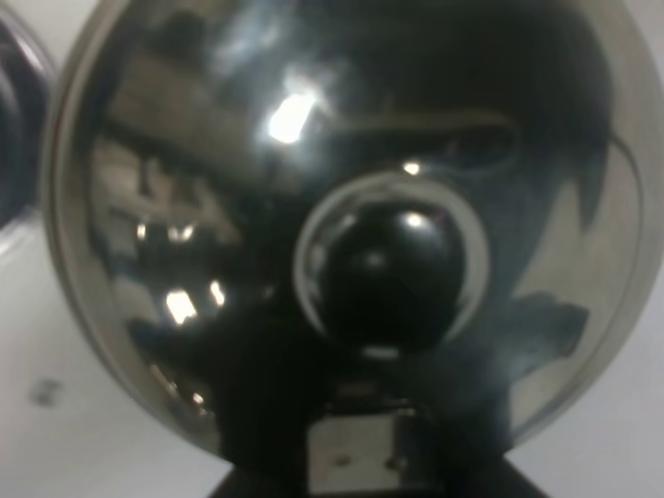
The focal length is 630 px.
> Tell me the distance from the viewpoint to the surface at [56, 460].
That's 265 millimetres.
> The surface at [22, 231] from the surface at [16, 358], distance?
Approximately 51 millimetres.
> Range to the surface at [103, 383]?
I'd estimate 261 millimetres.
